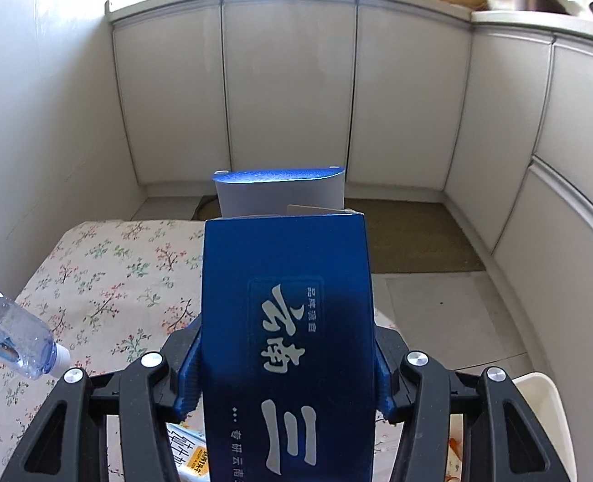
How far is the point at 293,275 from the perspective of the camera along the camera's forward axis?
8.6 cm

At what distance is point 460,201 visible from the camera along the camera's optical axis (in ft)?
2.81

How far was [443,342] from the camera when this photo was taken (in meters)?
0.57

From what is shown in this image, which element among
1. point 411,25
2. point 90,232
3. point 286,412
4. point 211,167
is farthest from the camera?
point 211,167

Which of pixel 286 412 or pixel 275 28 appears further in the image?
pixel 275 28

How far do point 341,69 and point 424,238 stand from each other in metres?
0.59

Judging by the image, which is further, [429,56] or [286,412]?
[429,56]

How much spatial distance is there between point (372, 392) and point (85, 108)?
93.2cm

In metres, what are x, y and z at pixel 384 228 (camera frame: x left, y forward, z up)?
(-0.294, 0.902, 0.042)

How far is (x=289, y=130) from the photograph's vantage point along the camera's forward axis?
851 millimetres

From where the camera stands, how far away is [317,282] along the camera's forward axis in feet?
0.28

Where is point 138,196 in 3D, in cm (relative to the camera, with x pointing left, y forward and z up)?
(62.3, 97.4, 17.5)

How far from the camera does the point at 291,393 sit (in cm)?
7.5

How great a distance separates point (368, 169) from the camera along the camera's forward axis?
93.8 centimetres

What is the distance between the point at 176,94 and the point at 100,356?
806mm

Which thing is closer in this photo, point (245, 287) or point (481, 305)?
point (245, 287)

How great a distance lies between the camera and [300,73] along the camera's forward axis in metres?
0.73

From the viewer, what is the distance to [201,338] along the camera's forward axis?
82mm

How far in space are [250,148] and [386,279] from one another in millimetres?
595

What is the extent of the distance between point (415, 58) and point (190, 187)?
3.007 ft

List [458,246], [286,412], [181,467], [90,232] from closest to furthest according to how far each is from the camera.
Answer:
[286,412] → [181,467] → [90,232] → [458,246]

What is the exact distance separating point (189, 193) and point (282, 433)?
1.06 meters

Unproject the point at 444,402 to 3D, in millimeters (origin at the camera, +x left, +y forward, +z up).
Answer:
(-39, 57, -43)
